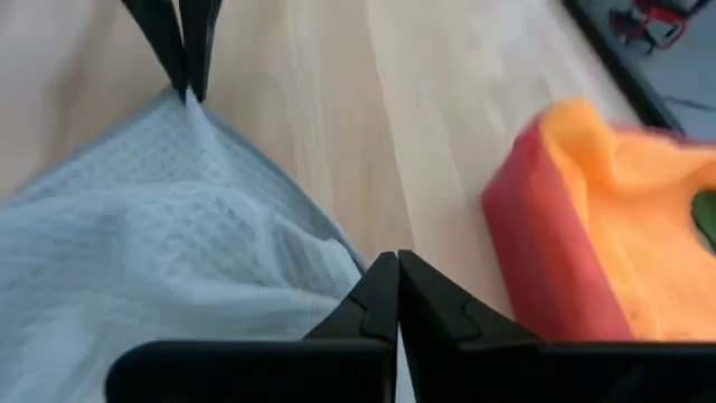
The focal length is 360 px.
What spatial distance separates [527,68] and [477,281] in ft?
0.857

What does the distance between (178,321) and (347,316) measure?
0.113 m

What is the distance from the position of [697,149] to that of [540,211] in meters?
0.136

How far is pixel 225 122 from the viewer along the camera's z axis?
215mm

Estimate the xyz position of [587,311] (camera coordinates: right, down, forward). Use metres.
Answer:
(0.102, 0.048, 0.160)

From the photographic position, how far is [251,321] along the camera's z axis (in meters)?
0.156

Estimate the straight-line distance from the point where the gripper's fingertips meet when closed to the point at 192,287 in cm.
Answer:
9.5

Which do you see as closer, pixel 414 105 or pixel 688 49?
pixel 414 105

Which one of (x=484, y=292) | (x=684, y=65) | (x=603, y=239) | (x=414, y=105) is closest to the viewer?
(x=603, y=239)

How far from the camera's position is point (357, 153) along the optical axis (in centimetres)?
23.7

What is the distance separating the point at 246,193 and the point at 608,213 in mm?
200

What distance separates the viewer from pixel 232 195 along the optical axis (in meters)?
0.183

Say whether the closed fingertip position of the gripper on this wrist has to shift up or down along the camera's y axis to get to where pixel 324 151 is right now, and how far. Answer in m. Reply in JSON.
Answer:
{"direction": "up", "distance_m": 0.052}

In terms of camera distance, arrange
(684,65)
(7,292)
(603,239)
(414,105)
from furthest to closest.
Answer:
1. (684,65)
2. (414,105)
3. (603,239)
4. (7,292)

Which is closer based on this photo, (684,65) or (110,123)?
(110,123)

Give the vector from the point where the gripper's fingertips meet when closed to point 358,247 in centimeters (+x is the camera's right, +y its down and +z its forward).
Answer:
(-1.1, 0.5, 9.1)

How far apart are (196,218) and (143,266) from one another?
0.031 m

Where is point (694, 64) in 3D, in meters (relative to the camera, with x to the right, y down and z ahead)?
(2.776, -1.163, 2.969)

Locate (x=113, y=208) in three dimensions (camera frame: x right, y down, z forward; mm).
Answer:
(-110, 2, 161)

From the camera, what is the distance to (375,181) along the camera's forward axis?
0.228 m

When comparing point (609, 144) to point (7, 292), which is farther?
point (609, 144)

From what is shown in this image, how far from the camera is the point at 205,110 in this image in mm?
215

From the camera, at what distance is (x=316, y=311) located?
165 mm

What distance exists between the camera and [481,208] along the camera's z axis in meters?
0.244

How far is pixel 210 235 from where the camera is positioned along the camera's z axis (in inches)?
6.68

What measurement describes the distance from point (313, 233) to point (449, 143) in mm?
134

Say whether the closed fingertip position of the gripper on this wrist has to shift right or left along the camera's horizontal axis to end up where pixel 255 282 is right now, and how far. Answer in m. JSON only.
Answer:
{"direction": "left", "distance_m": 0.058}
